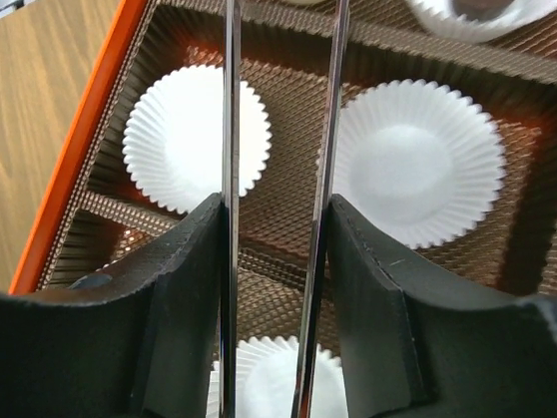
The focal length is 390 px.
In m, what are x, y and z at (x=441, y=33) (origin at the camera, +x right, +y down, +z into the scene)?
(0.077, -0.082, 0.181)

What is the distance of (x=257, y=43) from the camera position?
0.19 meters

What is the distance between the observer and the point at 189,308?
86mm

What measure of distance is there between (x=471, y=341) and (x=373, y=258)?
4.4cm

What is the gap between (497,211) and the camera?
17.3 cm

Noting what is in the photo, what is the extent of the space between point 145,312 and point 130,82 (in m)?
0.15

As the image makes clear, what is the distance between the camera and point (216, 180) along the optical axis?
177mm

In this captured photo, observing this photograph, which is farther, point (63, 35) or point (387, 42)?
point (63, 35)

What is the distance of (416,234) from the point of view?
0.520 ft

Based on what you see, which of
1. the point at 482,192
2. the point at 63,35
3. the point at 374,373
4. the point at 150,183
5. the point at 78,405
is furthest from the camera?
the point at 63,35

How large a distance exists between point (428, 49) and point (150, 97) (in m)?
0.13

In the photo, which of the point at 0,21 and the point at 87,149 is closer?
the point at 87,149

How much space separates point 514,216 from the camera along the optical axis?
170 millimetres

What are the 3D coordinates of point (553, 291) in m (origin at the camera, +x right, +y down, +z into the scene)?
(0.091, 0.027, 0.129)

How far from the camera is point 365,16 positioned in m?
0.19

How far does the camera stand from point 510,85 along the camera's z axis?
6.02 inches

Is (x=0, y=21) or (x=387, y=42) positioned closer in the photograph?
(x=387, y=42)

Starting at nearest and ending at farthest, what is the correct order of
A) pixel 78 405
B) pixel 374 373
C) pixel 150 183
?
pixel 78 405 < pixel 374 373 < pixel 150 183

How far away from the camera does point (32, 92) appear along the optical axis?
0.809 ft

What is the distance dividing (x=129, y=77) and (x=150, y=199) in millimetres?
58

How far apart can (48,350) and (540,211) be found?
0.553 ft

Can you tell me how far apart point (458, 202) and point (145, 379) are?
13.8cm

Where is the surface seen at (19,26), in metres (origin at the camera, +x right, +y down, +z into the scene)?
(-0.176, -0.124, 0.258)
